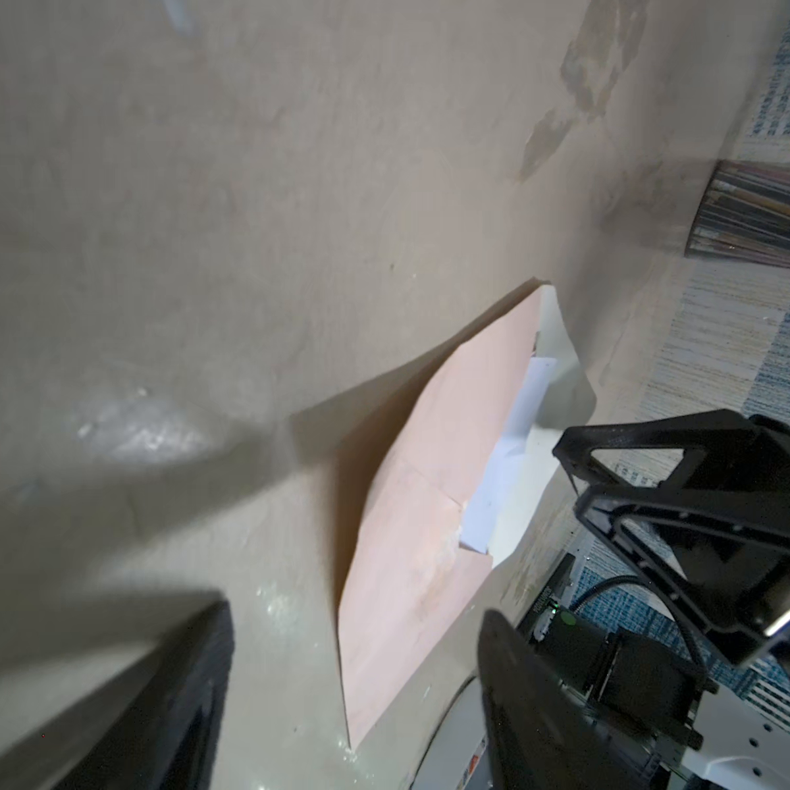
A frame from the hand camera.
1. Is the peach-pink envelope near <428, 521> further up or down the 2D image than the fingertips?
up
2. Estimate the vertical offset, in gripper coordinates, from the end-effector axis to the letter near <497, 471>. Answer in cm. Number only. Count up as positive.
-3.7
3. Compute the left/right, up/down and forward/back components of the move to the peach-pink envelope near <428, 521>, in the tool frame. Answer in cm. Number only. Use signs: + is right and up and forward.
(2.9, -2.6, 6.0)
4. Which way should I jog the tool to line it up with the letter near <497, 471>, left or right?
right
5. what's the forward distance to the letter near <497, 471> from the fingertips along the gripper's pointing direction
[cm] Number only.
10.1
